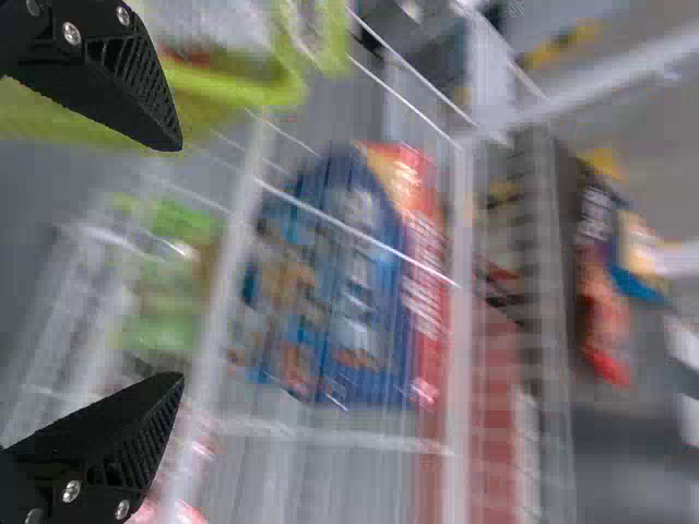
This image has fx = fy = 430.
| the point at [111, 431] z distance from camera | 5 inches. |
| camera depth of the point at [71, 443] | 4 inches. |
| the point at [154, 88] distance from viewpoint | 5 inches. |
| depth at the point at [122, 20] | 5 inches. |
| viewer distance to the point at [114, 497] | 4 inches. |
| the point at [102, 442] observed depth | 4 inches. |
